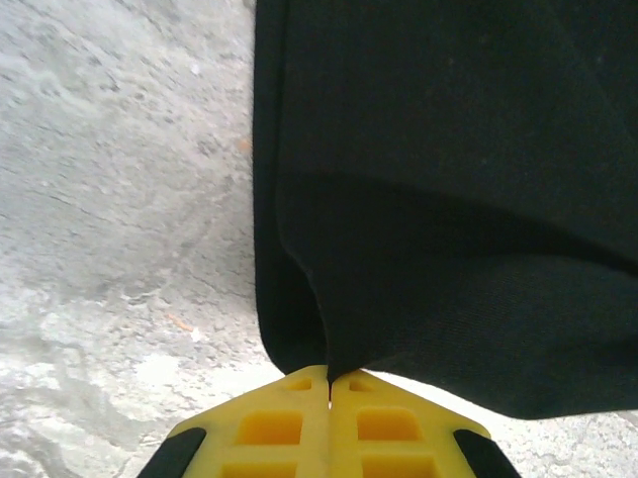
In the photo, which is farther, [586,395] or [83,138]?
[586,395]

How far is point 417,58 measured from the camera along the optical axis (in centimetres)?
14.2

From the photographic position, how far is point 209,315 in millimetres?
145

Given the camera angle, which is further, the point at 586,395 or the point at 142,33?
the point at 586,395

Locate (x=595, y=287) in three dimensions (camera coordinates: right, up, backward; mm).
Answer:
(109, -19, -154)

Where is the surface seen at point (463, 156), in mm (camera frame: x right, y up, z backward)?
(54, 31, -148)

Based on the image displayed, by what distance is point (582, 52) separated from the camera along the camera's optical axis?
0.488 ft

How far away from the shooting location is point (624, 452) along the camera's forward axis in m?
0.174

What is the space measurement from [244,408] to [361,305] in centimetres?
7.9

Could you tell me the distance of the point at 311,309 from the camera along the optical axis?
0.146 metres

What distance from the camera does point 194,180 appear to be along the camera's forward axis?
0.457 feet

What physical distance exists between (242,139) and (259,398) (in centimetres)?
9.4

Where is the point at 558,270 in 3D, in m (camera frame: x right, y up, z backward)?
(0.094, -0.012, -0.153)

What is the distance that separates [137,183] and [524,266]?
14.6 centimetres

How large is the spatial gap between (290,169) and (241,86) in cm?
3.3

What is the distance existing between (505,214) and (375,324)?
0.216 feet

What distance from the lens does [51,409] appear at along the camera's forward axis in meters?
0.141

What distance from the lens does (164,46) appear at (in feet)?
0.437

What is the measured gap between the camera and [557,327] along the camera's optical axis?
0.496ft
